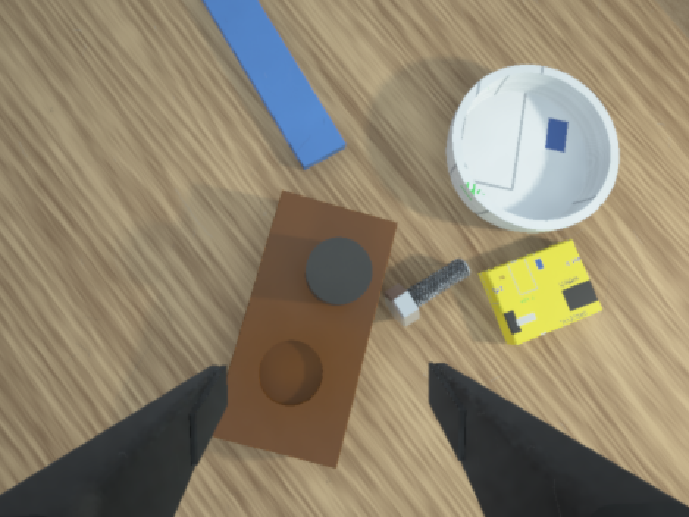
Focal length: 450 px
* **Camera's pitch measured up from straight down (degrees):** 10
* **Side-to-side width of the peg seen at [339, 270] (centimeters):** 3.1
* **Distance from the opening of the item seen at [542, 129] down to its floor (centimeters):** 1.7
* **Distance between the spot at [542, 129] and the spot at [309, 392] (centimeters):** 20.2
